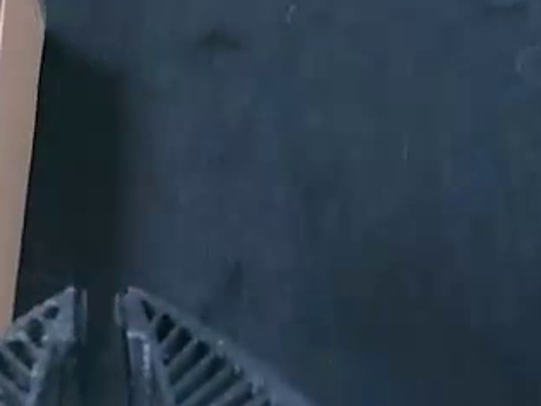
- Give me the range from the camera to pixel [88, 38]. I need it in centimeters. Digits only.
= 23.6
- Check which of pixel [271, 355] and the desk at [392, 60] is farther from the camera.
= desk at [392, 60]
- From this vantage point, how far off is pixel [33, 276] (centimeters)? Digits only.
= 20.7
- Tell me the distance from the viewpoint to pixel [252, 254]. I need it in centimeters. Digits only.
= 21.5
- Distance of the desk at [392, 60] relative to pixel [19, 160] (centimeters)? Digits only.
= 11.4
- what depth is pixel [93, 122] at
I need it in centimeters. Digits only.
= 22.5
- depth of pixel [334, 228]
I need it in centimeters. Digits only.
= 21.9
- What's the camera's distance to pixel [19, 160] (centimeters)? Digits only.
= 20.3
